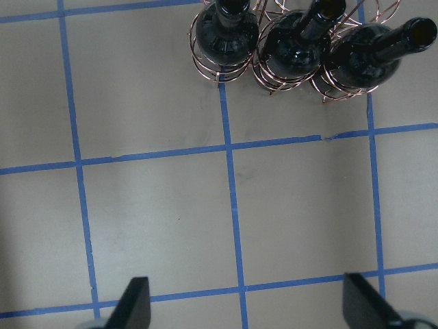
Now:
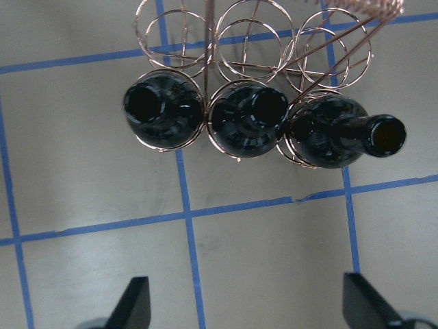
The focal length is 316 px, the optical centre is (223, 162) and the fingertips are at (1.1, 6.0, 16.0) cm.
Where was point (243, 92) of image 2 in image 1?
[294, 16]
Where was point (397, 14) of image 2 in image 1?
out of view
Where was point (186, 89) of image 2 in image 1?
[250, 12]
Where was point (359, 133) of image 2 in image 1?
[397, 36]
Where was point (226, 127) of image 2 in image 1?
[279, 47]
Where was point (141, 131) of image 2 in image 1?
[210, 45]
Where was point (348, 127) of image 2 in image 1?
[385, 39]
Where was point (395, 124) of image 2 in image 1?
[429, 23]
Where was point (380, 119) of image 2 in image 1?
[417, 19]
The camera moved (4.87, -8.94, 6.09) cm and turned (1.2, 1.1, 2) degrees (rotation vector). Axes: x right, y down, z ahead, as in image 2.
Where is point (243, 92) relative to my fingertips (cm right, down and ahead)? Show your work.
Same point in image 1: (294, 16)
Lens distortion: small
Corrected for the turn = (294, 16) rotated by (-1.2, -1.1, -2) degrees = (282, 22)
Parallax in y = 22 − 92 = -70 px
Pixels from centre = 22 − 162 = -140 px
Depth = (focal length × move down − pixels from centre × move ahead) ÷ parallax = (316 × (-8.94) − (-140) × 6.09) ÷ (-70) = (-2825.04 − (-852.6)) ÷ (-70) = -1972.44 ÷ (-70) = 28.2 cm
Right of the camera = (x − centre x) × depth ÷ focal length = (243 − 223) × 28.2 ÷ 316 = 1.8 cm
Down from the camera = (y − centre y) × depth ÷ focal length = (92 − 162) × 28.2 ÷ 316 = -6.2 cm
Offset = (right, down, depth) − fingertips = (1.8, -6.2, 28.2) − (1.1, 6.0, 16.0) = (0.7, -12.2, 12.2) cm
Between the fingers? no
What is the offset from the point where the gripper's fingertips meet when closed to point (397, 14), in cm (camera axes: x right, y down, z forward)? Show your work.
Same point in image 1: out of view, so can't triangulate
Depth ≈ 14.7 cm
Right of the camera = (x − centre x) × depth ÷ focal length = (397 − 223) × 14.7 ÷ 316 = 8.1 cm
Down from the camera = (y − centre y) × depth ÷ focal length = (14 − 162) × 14.7 ÷ 316 = -6.9 cm
Offset = (right, down, depth) − fingertips = (8.1, -6.9, 14.7) − (1.1, 6.0, 16.0) = (7.0, -12.9, -1.3) cm
Between the fingers? no
